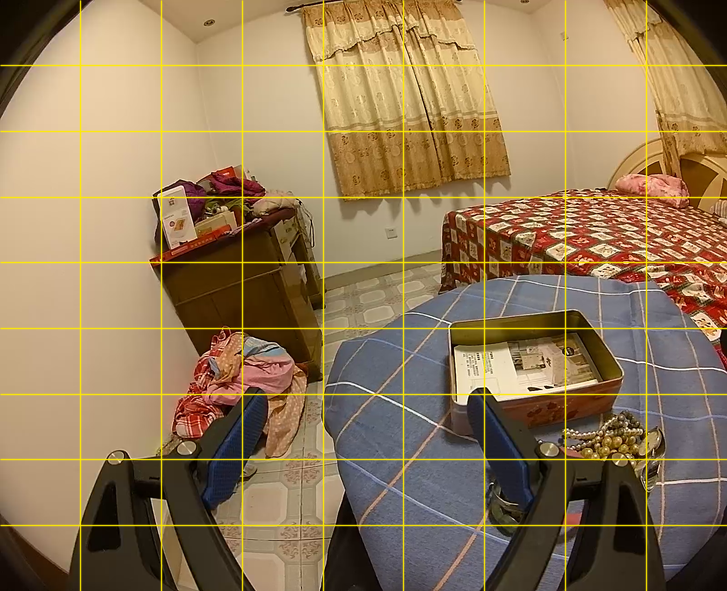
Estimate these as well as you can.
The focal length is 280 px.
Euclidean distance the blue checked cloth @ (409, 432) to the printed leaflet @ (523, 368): 17 cm
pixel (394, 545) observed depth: 17 cm
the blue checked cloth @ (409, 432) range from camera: 28 cm
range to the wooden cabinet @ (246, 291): 114 cm
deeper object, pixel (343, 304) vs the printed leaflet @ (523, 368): pixel (343, 304)
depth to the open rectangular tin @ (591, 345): 28 cm
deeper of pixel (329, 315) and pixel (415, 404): pixel (329, 315)
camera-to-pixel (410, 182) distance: 206 cm
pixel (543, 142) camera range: 196 cm
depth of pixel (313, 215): 217 cm
